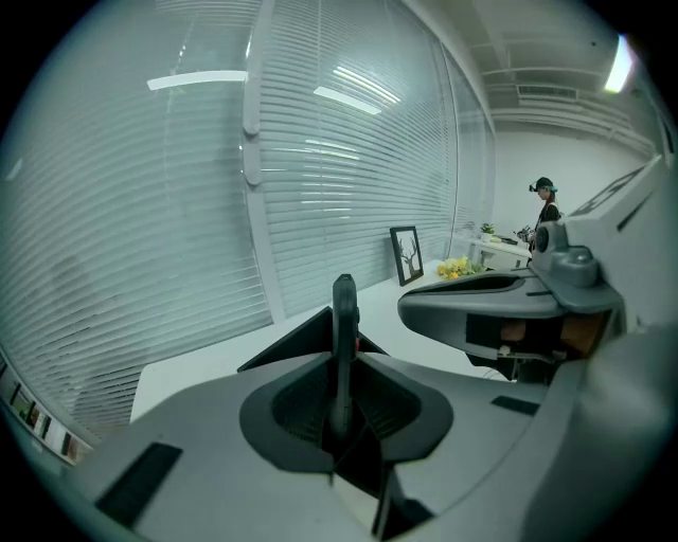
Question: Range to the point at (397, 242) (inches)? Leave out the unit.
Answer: 21.2

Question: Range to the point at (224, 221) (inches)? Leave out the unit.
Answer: 10.9

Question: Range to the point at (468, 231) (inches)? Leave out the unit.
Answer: 49.3

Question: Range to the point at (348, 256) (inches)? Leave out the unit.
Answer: 19.3

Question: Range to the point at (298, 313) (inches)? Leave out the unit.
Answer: 16.8

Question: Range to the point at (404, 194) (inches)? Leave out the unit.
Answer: 22.3

